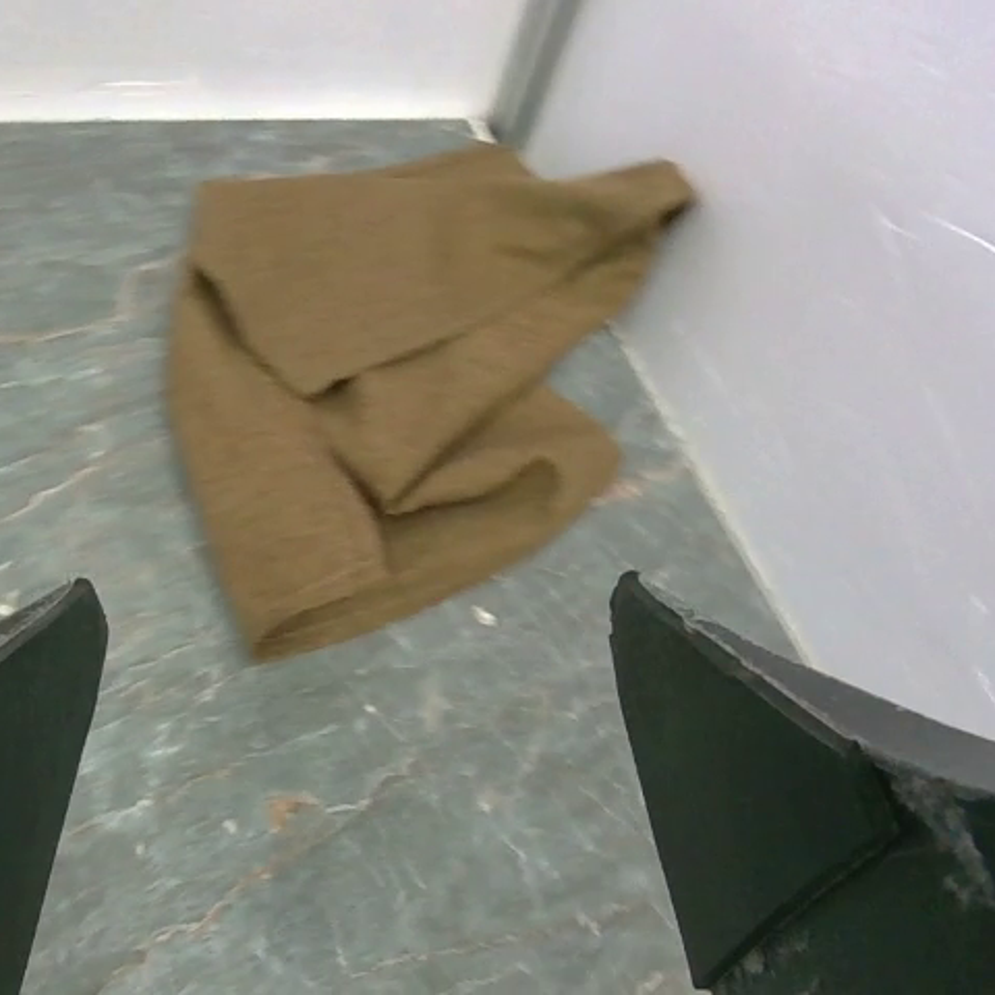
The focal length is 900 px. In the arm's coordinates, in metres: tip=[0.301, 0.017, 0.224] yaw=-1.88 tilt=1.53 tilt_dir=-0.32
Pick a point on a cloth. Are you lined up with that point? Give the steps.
Cloth: pixel (396, 289)
Going straight down, the gripper lands at: (256, 898)
Offset right in the image ≈ 0.054 m
Offset up in the image ≈ 0.308 m
Image right, in the arm's axes = (cos(yaw), sin(yaw)) = (cos(-1.88), sin(-1.88)) = (-0.304, -0.953)
Image up, in the arm's axes = (-sin(yaw), cos(yaw)) = (0.953, -0.304)
Move = offset right × image right + offset up × image up = 0.054 × (-0.304, -0.953) + 0.308 × (0.953, -0.304) = (0.277, -0.145) m
Target = tip + move = (0.301, 0.017) + (0.277, -0.145) = (0.578, -0.128) m
Length of the move = √(0.277² + (-0.145)²) = 0.313 m
Lined up (within 0.02 m)? 0.313 ≥ 0.02, so no
